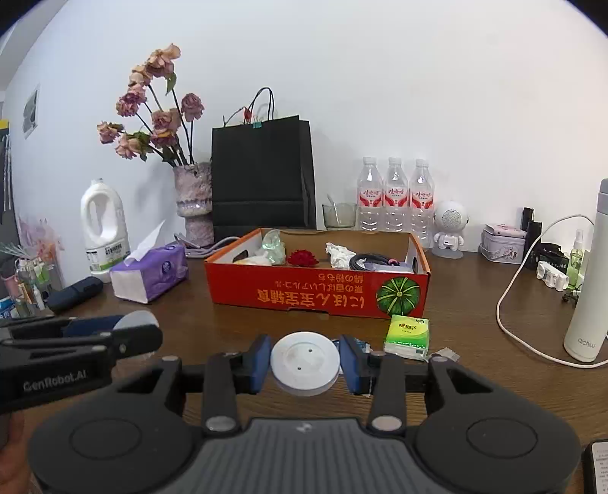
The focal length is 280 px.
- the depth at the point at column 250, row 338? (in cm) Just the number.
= 34.7
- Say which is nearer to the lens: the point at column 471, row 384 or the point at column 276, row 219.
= point at column 471, row 384
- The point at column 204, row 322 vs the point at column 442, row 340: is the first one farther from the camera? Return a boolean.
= true
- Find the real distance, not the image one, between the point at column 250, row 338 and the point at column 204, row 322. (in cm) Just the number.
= 8.4
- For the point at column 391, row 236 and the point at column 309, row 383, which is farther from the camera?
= point at column 391, row 236
